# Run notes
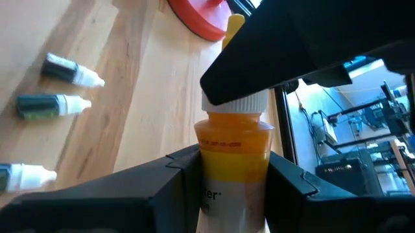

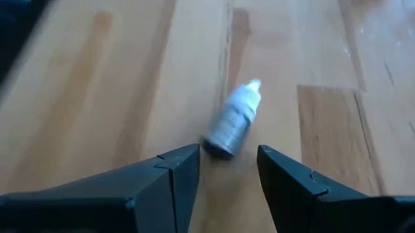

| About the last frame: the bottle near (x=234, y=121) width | 1.8 centimetres. |
